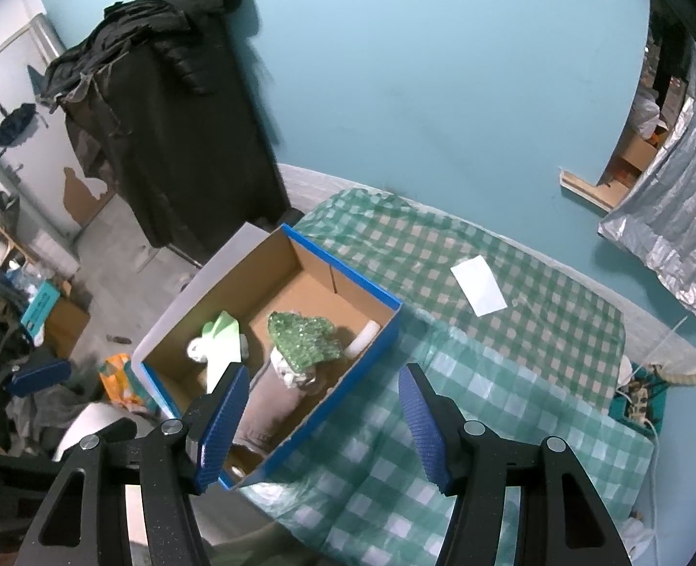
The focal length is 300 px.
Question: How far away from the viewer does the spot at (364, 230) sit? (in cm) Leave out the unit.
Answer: 101.1

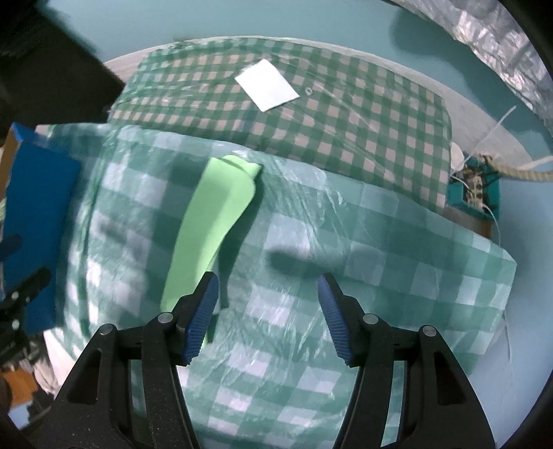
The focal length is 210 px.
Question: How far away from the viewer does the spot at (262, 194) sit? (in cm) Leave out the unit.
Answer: 17.3

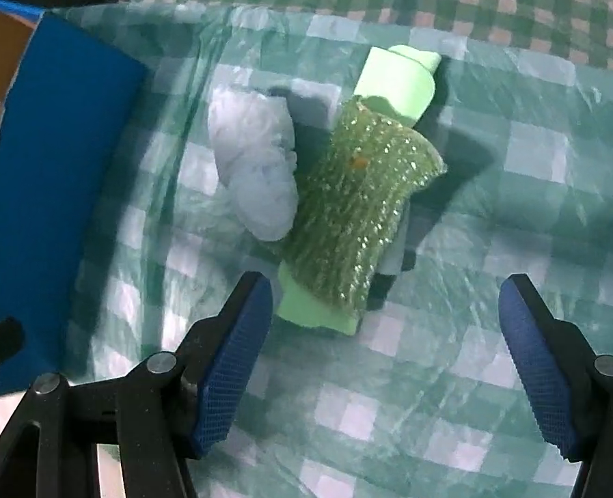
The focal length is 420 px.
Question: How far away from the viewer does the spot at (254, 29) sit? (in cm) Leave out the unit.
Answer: 26.8

